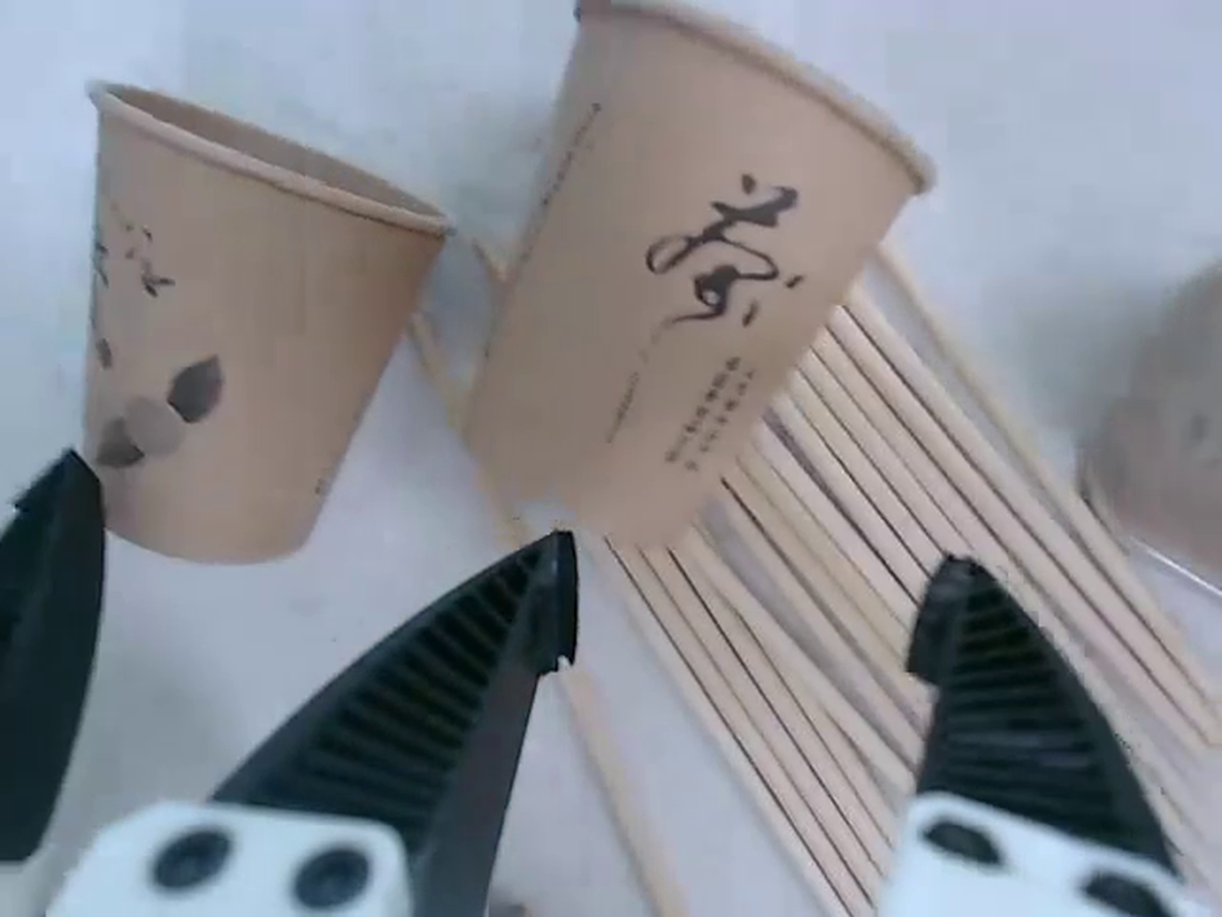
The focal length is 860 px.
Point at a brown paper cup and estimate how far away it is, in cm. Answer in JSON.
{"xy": [260, 268], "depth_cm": 16.9}
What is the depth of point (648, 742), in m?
0.234
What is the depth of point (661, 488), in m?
0.192
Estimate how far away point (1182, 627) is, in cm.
20.6
